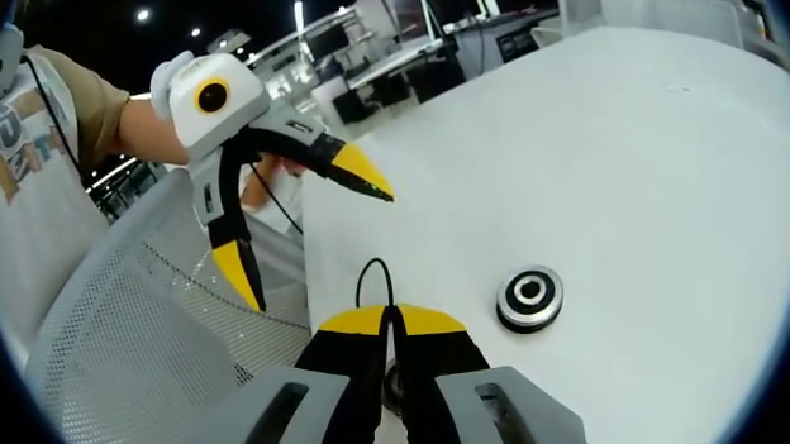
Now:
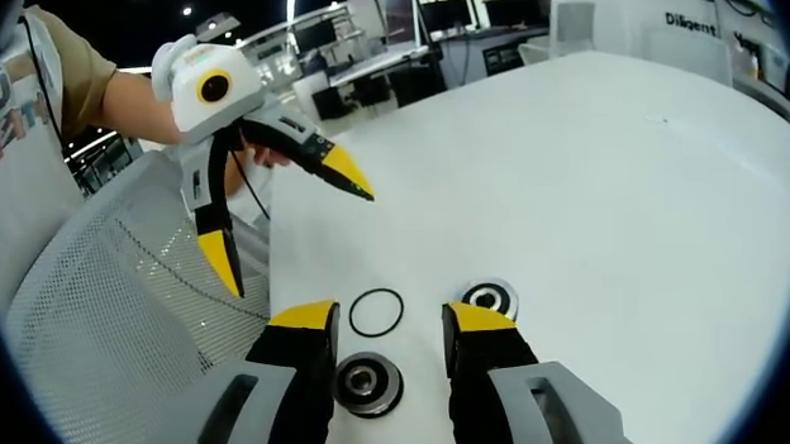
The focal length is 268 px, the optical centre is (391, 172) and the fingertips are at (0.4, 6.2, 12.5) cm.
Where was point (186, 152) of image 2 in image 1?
[197, 166]
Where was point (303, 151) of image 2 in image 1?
[312, 153]
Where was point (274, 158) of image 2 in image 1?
[291, 166]
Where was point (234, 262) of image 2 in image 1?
[253, 273]
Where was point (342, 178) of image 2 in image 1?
[355, 179]
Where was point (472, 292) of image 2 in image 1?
[517, 281]
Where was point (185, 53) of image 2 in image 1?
[182, 68]
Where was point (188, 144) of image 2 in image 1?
[197, 159]
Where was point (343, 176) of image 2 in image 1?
[356, 176]
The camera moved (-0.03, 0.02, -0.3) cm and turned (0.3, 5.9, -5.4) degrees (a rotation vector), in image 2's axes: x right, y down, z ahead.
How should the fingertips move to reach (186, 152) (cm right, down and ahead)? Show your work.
Same point in image 1: (197, 166)
Lens distortion: too large to triangulate
Estimated depth ≈ 17.3 cm
Right of the camera ≈ -16.8 cm
Down from the camera ≈ -1.6 cm
From the fingertips = (right, down, depth) - fingertips = (-16.8, -1.6, 17.3) - (0.4, 6.2, 12.5) = (-17.2, -7.8, 4.8) cm
Between the fingers? no
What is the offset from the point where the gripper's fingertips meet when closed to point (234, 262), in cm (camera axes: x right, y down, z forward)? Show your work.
Same point in image 1: (253, 273)
Lens distortion: too large to triangulate
Estimated depth ≈ 15.1 cm
Right of the camera ≈ -10.5 cm
Down from the camera ≈ 6.1 cm
From the fingertips = (right, down, depth) - fingertips = (-10.5, 6.1, 15.1) - (0.4, 6.2, 12.5) = (-10.9, -0.1, 2.6) cm
Between the fingers? no
